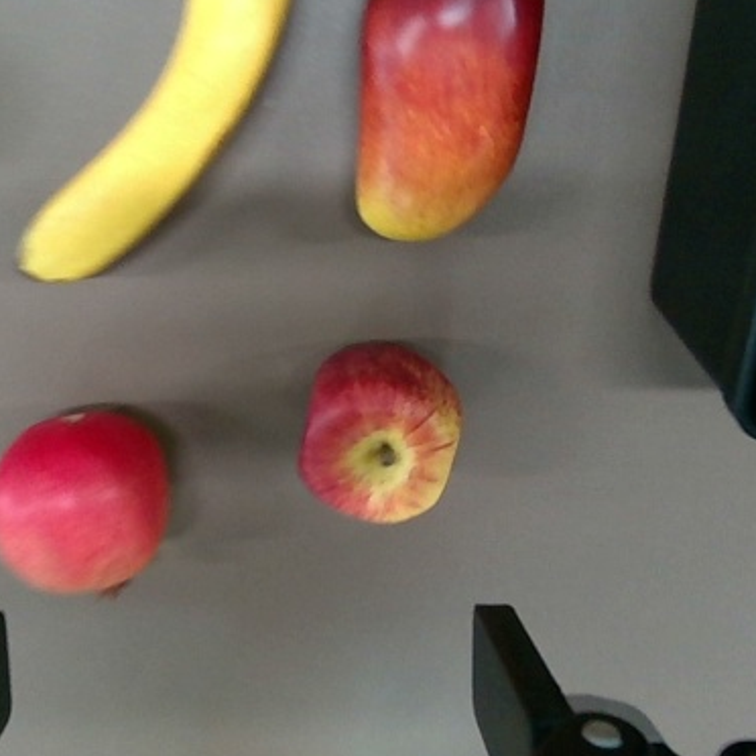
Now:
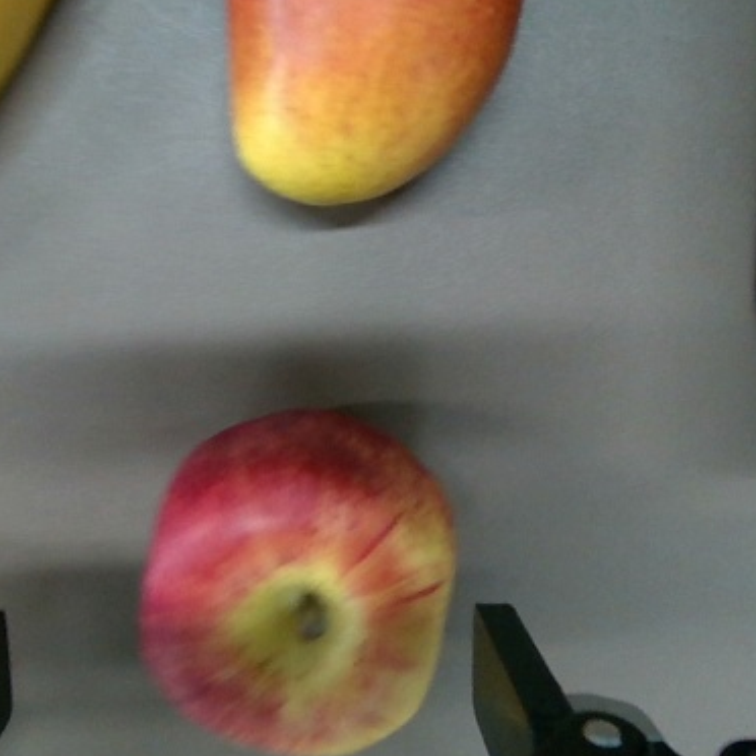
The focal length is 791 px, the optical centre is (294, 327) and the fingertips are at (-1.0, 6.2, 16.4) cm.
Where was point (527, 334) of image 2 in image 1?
[511, 303]
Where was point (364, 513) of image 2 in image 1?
[418, 407]
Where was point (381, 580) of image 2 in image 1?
[423, 439]
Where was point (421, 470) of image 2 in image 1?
[446, 382]
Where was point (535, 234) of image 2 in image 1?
[522, 247]
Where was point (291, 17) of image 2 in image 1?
[398, 158]
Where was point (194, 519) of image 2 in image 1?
[333, 405]
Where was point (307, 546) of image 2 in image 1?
[389, 421]
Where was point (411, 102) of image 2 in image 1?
[456, 203]
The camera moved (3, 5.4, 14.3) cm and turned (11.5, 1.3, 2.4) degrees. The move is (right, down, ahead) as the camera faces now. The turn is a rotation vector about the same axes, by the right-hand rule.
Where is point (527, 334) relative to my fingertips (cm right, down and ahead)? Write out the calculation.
In image 1: (511, 303)
Lens distortion: small
Without the rotation = (511, 303) rotated by (-11.5, -1.3, -2.4) degrees = (497, 454)
Shift in y = 454 - 334 = 120 px
Pixels from centre = 454 - 327 = 127 px
Depth = (focal length * move down - pixels from centre * move ahead) / shift = (791 * 5.4 - 127 * 14.3) / 120 = (4271.4 - 1816.1) / 120 = 2455.3 / 120 = 20.5 cm
Right of the camera = (x - centre x) * depth / focal length = (527 - 294) * 20.5 / 791 = 6.0 cm
Down from the camera = (y - centre y) * depth / focal length = (334 - 327) * 20.5 / 791 = 0.2 cm
From the fingertips = (right, down, depth) - fingertips = (6.0, 0.2, 20.5) - (-1.0, 6.2, 16.4) = (7.0, -6.0, 4.1) cm
Would closing now pinch that exact spot? no
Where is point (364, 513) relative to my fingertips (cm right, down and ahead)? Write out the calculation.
In image 1: (418, 407)
Lens distortion: small
Without the rotation = (418, 407) rotated by (-11.5, -1.3, -2.4) degrees = (411, 567)
Shift in y = 567 - 513 = 54 px
Pixels from centre = 567 - 327 = 240 px
Depth = (focal length * move down - pixels from centre * move ahead) / shift = (791 * 5.4 - 240 * 14.3) / 54 = (4271.4 - 3432) / 54 = 839.4 / 54 = 15.5 cm
Right of the camera = (x - centre x) * depth / focal length = (364 - 294) * 15.5 / 791 = 1.4 cm
Down from the camera = (y - centre y) * depth / focal length = (513 - 327) * 15.5 / 791 = 3.6 cm
From the fingertips = (right, down, depth) - fingertips = (1.4, 3.6, 15.5) - (-1.0, 6.2, 16.4) = (2.4, -2.6, -0.9) cm
Would closing now pinch that exact spot? no
